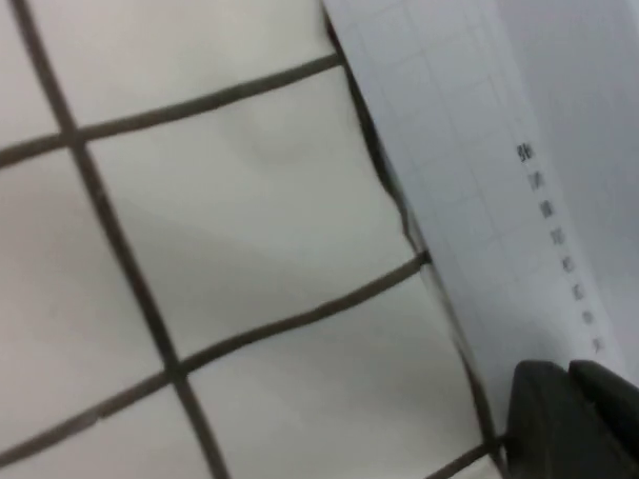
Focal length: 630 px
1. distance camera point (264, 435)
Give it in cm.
12.8 cm.
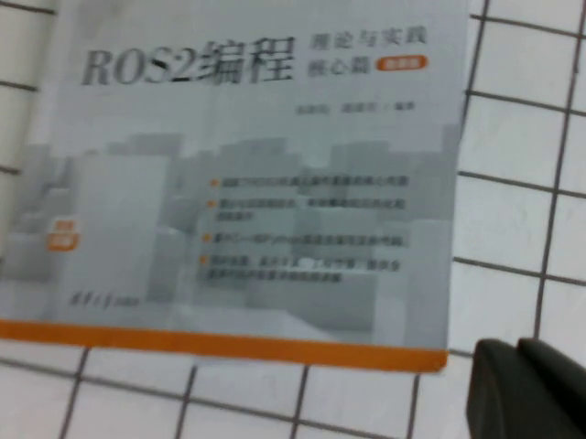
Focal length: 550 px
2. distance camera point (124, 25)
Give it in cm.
26.2 cm.
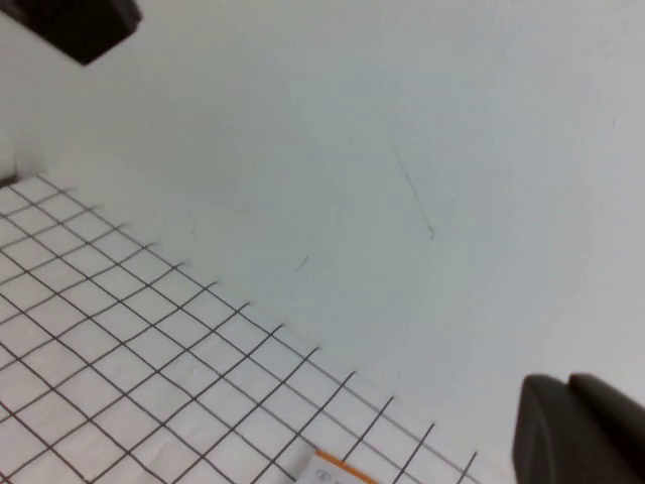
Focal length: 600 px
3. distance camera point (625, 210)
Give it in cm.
43.3 cm.
